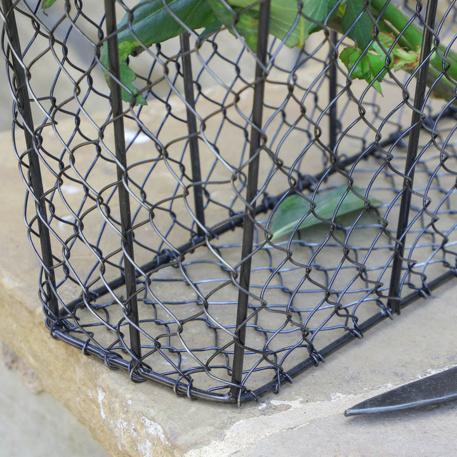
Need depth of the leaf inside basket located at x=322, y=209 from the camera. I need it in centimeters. It's 53.1 cm away.
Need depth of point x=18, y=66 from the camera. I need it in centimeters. It's 40.3 cm away.
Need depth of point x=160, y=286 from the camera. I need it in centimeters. It's 48.9 cm away.
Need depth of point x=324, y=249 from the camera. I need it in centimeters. It's 51.9 cm away.
